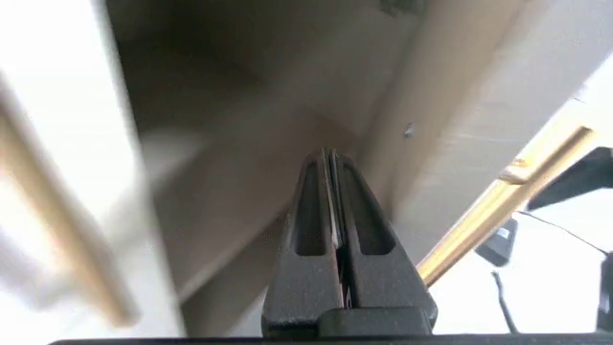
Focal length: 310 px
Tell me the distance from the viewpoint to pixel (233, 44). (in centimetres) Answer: 57.7 cm
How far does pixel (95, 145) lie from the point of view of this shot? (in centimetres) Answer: 11.9 cm
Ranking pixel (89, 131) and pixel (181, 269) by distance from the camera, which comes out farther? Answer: pixel (181, 269)
